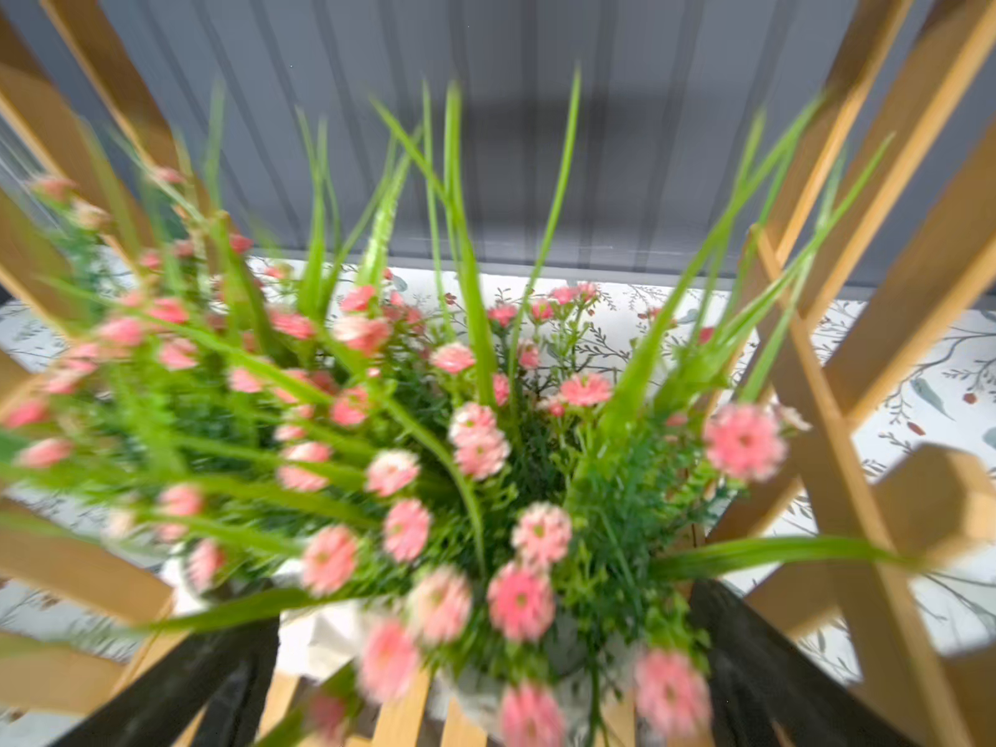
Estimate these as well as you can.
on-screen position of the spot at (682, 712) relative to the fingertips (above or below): Below.
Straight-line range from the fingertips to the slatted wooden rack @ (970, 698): 3.3 inches.
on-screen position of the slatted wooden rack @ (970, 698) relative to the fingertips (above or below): Below.
